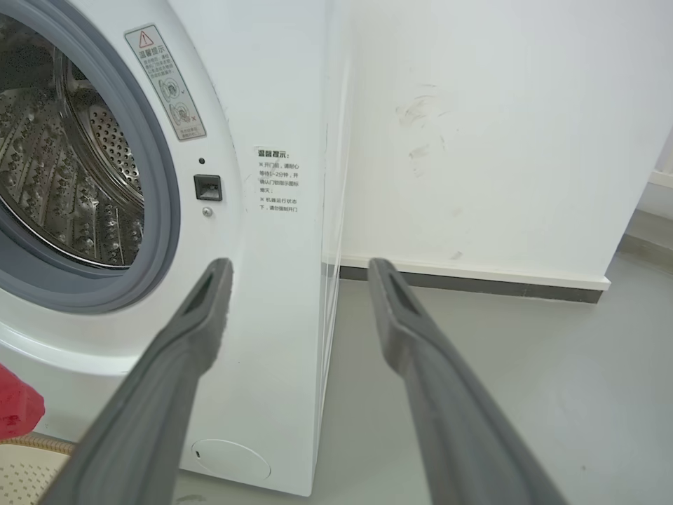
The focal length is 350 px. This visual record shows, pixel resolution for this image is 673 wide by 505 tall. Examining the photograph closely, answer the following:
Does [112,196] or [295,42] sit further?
[112,196]

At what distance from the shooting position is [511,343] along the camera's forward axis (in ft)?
2.771

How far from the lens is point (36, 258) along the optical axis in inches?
16.20

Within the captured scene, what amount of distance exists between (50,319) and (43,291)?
4.5cm

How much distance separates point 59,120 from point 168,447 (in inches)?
31.82

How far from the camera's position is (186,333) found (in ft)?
0.254

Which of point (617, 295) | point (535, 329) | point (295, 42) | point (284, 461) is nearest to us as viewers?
point (295, 42)

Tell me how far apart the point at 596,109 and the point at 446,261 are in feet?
1.489

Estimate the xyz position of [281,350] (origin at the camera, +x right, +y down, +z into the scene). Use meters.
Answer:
(-0.056, 0.098, 0.345)

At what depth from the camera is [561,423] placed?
26.42 inches

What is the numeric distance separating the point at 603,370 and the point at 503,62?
68.2 centimetres

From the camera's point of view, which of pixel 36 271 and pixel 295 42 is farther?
pixel 36 271

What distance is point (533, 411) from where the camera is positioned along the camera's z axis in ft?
2.268

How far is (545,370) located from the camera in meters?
0.782

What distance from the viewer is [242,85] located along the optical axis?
0.223 m

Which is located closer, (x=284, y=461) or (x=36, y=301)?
(x=36, y=301)

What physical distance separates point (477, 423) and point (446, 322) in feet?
2.866

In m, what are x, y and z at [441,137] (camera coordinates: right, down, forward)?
(0.235, -0.262, 0.817)

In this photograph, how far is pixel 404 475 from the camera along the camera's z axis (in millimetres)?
567

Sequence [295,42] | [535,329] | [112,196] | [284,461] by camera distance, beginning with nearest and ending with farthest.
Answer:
1. [295,42]
2. [284,461]
3. [112,196]
4. [535,329]

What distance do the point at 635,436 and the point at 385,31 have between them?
0.901m

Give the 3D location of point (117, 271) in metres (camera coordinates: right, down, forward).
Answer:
(-0.294, 0.025, 0.432)

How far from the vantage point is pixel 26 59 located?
0.498m
